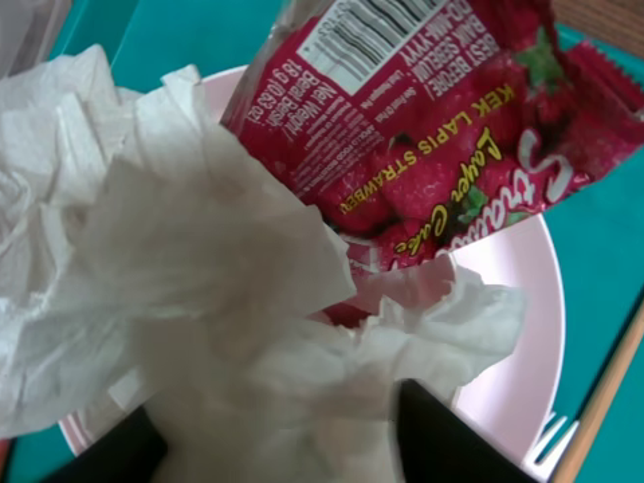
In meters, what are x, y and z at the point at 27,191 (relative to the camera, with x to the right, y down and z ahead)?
(-0.066, -0.011, 0.094)

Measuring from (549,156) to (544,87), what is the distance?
0.043 feet

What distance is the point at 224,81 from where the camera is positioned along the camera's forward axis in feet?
0.505

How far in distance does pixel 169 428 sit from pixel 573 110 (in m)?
0.092

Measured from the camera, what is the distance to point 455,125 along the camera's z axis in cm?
9.3

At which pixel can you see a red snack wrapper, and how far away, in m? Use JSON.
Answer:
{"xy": [444, 122], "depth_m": 0.094}

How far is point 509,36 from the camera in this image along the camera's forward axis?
0.267ft

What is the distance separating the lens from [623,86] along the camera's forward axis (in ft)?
0.259

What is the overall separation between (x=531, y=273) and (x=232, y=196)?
0.377ft

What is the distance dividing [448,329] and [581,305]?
0.101 meters

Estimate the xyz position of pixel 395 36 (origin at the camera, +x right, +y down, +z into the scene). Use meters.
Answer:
(0.014, -0.041, 0.087)

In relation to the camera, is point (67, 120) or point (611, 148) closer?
point (611, 148)

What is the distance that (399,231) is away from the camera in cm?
11.1

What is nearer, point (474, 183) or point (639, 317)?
point (474, 183)

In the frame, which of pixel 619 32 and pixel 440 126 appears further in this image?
pixel 619 32

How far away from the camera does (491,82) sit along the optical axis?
86mm

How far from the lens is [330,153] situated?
0.352 ft

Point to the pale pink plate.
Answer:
(525, 337)

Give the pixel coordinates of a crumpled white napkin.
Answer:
(191, 270)

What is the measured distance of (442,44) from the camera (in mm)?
86
